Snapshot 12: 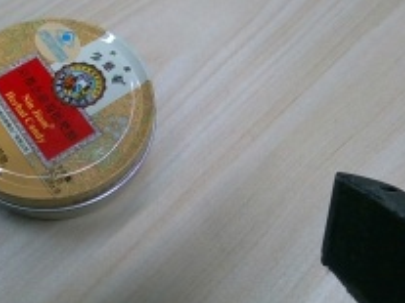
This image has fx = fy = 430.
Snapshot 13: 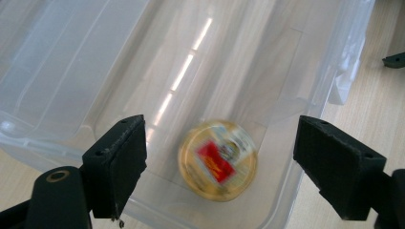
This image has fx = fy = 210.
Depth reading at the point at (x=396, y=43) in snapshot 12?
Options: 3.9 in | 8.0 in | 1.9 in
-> 8.0 in
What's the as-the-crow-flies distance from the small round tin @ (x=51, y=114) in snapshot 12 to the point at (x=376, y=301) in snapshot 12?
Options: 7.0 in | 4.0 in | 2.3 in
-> 4.0 in
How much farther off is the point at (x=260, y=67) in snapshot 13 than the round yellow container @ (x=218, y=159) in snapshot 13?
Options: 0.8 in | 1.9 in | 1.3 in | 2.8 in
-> 1.9 in
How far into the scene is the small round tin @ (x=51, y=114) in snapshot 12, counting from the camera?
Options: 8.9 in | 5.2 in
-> 5.2 in
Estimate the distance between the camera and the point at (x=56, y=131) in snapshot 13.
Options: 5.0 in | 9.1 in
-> 9.1 in
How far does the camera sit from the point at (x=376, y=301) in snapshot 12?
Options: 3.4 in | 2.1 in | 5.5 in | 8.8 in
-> 3.4 in
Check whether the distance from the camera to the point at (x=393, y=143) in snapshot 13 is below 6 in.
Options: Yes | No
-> No
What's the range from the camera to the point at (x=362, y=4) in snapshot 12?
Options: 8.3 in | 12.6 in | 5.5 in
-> 8.3 in
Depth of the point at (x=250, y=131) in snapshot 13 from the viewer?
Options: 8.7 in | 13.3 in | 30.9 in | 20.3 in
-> 8.7 in
